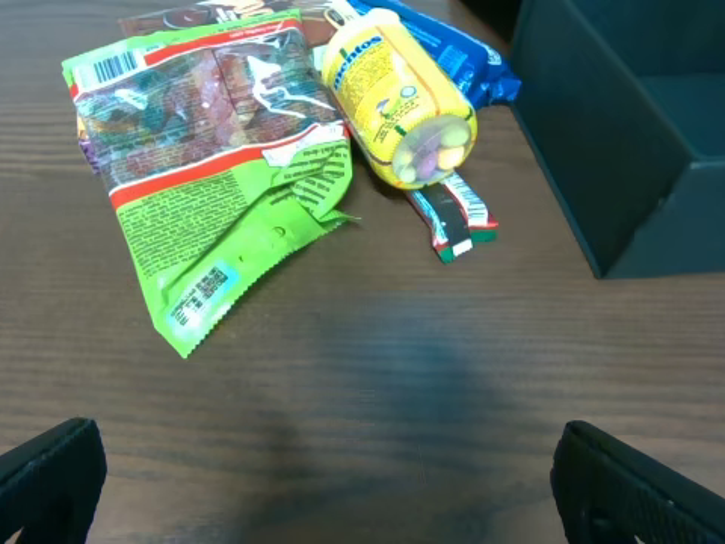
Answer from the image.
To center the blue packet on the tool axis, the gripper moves 9.4 cm right and 5.6 cm up.
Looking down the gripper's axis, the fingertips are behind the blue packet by 26.3 cm.
